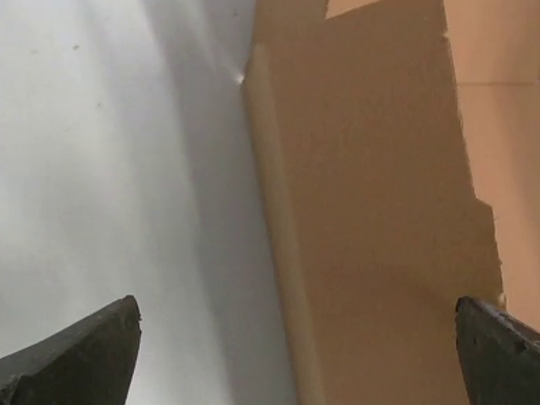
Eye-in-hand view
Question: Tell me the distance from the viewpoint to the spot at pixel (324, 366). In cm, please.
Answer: approximately 18.2 centimetres

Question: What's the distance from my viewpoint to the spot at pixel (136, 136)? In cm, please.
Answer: approximately 21.6 centimetres

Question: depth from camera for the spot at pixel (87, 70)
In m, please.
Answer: approximately 0.208 metres

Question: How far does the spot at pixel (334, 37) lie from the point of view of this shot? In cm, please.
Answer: approximately 17.4 centimetres

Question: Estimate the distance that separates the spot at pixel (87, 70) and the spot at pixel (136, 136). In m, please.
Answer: approximately 0.029 metres

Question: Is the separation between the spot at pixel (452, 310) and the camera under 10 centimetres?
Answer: no

